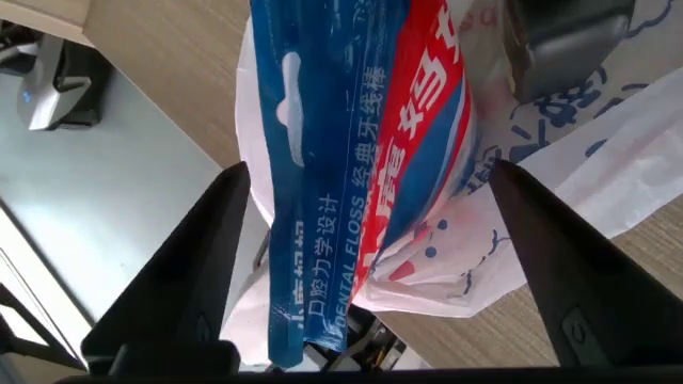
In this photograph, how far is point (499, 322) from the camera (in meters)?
0.206

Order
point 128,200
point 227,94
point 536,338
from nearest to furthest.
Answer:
1. point 536,338
2. point 227,94
3. point 128,200

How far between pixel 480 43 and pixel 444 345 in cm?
18.5

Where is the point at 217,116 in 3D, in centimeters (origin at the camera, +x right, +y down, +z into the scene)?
(-10.6, -6.3, 30.0)

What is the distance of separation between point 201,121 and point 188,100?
26 millimetres

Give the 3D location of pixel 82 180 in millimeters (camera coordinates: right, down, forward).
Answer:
(-1170, -42, 1572)

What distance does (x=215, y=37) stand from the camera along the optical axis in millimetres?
300

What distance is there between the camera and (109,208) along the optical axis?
58.84 inches

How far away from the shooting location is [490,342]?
0.683 feet

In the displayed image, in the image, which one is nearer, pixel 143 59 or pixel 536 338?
pixel 536 338

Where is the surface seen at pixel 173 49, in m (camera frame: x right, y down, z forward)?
(-0.156, -0.131, 0.324)

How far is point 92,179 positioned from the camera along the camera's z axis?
5.069ft

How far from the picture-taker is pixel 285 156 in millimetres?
102

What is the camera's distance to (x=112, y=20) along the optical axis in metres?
0.365

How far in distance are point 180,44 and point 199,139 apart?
0.091m

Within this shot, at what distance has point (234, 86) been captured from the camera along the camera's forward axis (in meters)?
0.291

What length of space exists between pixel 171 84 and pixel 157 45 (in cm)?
4.5

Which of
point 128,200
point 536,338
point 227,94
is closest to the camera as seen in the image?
point 536,338

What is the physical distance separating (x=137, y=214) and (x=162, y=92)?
4.246 feet

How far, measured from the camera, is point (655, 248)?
0.571 ft
